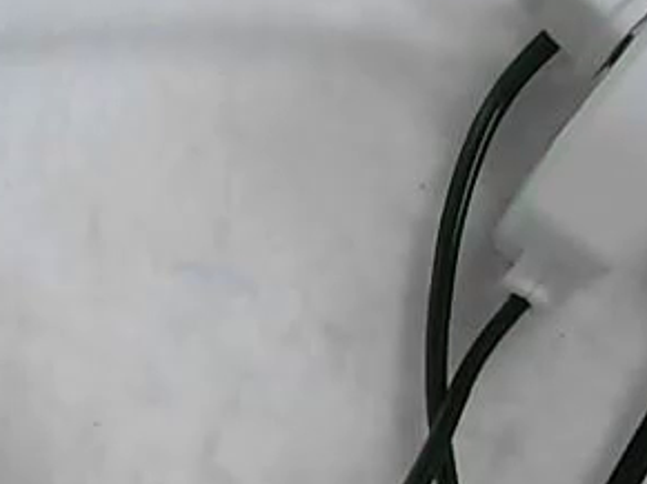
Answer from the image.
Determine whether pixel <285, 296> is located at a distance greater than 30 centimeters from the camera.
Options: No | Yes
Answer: No
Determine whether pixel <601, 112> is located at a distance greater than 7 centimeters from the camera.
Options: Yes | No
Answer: Yes
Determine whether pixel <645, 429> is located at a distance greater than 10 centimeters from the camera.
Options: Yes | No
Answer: Yes
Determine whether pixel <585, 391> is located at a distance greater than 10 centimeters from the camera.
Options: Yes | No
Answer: Yes
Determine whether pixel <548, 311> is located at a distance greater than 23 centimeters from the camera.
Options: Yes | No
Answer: No
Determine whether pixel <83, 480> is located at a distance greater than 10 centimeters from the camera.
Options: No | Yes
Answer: Yes
